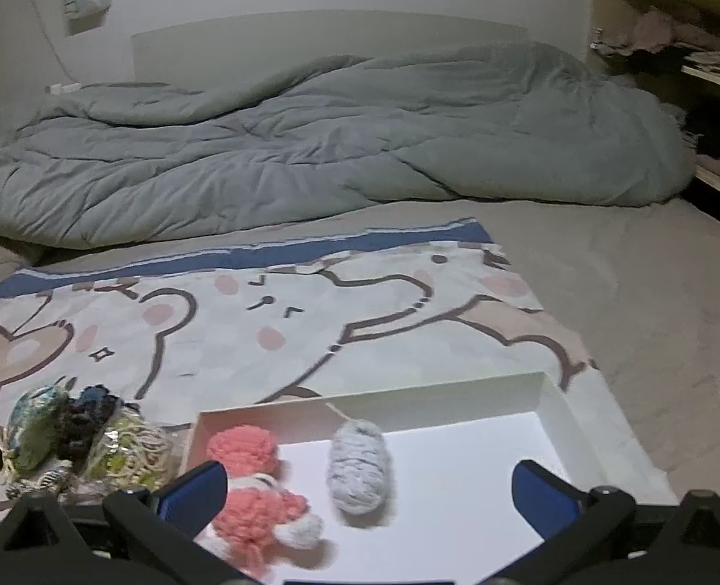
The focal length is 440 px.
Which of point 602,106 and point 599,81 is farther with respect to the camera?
point 599,81

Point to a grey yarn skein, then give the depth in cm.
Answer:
[360,474], 30.3 cm

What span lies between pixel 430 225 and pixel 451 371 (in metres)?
0.365

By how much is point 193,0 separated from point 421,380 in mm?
1212

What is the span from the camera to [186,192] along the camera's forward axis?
0.763 m

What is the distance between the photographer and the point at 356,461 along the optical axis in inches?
12.26

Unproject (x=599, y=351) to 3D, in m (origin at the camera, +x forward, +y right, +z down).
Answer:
(0.489, 0.296, 0.066)

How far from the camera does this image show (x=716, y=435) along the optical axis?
0.361m

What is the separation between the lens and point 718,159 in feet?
2.822

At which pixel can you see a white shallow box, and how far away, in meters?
(553,411), 0.360 meters

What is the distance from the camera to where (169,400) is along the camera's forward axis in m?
0.426

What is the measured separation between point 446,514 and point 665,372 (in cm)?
35.2

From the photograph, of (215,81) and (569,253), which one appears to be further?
(215,81)

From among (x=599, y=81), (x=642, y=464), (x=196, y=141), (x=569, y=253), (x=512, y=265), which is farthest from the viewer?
(x=599, y=81)

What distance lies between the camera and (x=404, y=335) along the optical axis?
50.0 centimetres

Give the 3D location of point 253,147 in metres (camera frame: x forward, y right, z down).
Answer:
(0.883, -0.222, -0.310)

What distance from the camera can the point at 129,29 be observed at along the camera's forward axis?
0.995 m

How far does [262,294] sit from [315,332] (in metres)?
0.112

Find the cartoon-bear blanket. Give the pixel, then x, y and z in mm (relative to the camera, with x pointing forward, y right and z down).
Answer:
(257, 329), at (523, -124, 43)

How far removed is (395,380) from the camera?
1.452 feet
